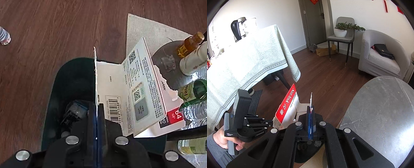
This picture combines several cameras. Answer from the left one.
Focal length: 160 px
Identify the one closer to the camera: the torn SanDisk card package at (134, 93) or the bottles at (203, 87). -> torn SanDisk card package
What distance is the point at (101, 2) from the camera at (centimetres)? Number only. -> 71.3
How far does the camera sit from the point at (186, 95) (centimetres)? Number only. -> 40.7
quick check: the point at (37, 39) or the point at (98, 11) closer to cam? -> point at (37, 39)
